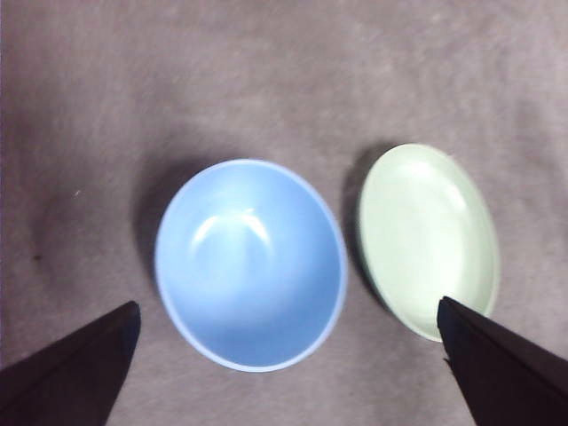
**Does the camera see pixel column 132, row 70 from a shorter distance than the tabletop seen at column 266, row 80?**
yes

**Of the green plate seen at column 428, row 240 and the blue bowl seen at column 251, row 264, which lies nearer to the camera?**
the blue bowl

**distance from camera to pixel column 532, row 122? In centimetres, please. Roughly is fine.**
64 cm

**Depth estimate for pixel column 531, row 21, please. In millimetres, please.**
725 mm

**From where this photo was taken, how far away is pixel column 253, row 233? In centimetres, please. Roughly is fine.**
32 cm

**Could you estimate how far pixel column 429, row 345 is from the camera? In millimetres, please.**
402 mm

